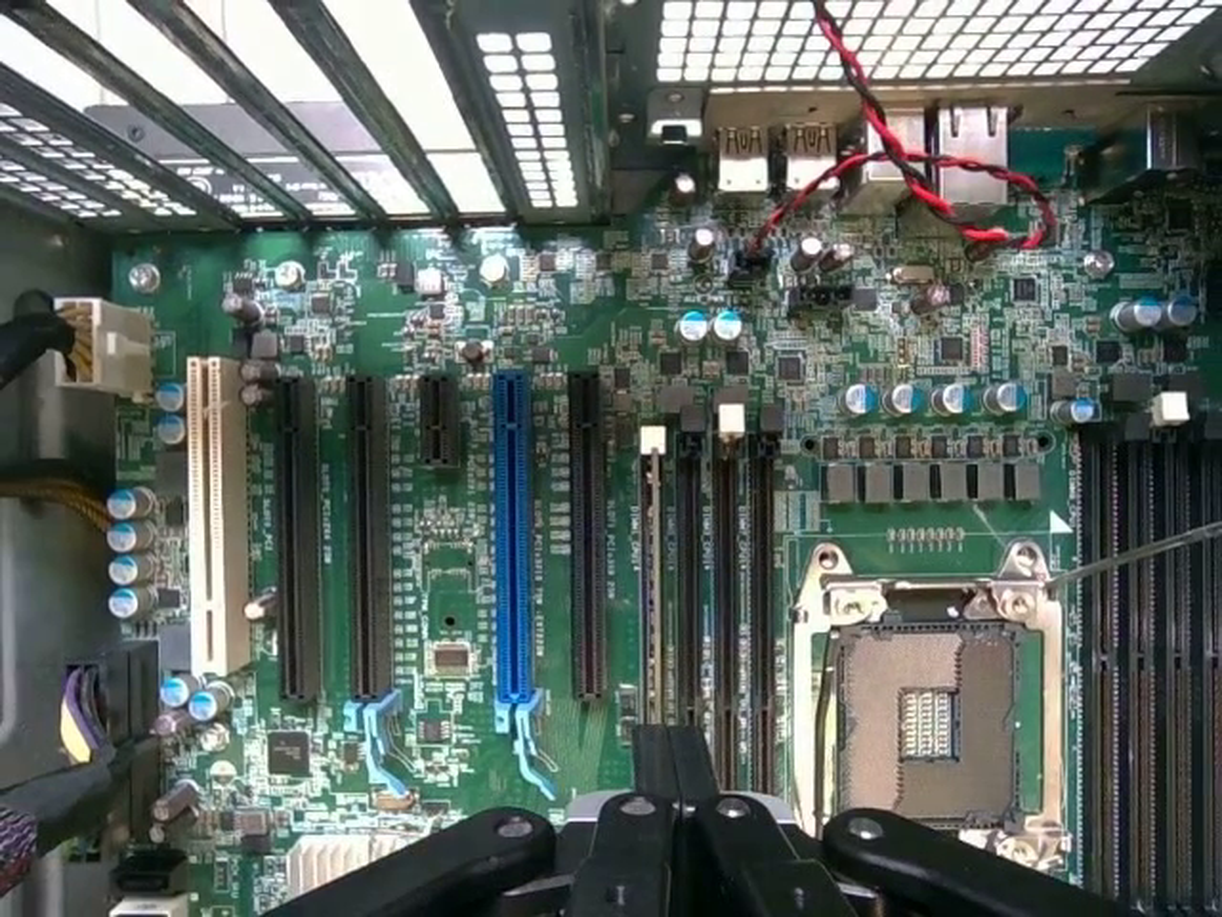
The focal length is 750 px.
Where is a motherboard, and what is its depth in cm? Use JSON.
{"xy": [482, 501], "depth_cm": 21.4}
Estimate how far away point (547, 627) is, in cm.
21.4
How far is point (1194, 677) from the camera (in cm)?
21.1
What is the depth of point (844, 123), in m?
0.193
